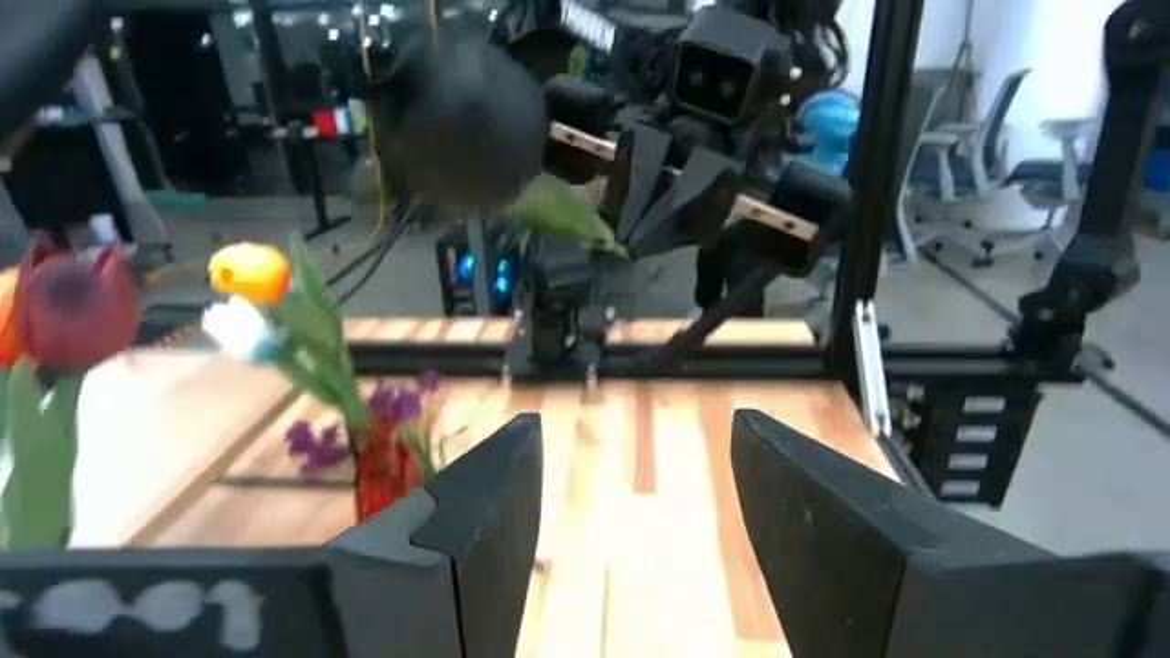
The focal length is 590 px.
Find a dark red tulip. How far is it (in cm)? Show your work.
Position in the image: (75, 302)
Edges: (72, 370), (80, 260)
Size in pixels = √((80 - 72)² + (370 - 260)²) = 110 px
Physical size ≈ 4.2 cm
Distance from the camera = focal length · physical size / size in pixels = 590 · 4.2 / 110 = 22.5 cm
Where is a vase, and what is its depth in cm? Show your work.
Position in the image: (388, 474)
Edges: (355, 472), (421, 472)
Size in pixels = 421 - 355 = 66 px
Physical size ≈ 5.4 cm
Distance from the camera = focal length · physical size / size in pixels = 590 · 5.4 / 66 = 48.3 cm
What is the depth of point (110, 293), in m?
0.228
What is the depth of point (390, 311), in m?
3.166
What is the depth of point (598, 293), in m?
0.743
